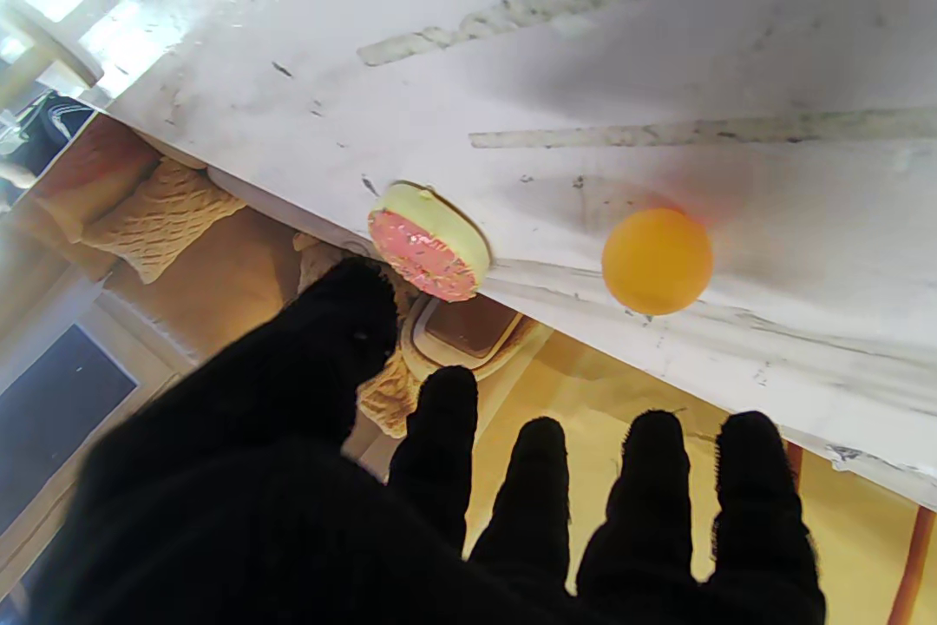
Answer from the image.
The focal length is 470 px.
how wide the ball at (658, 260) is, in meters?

Best guess: 0.038 meters.

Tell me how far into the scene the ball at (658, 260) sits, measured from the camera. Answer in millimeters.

About 165 millimeters from the camera.

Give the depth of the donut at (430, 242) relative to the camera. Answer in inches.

Its depth is about 10.7 inches.

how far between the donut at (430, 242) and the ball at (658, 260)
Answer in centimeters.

The distance is about 14.3 centimeters.

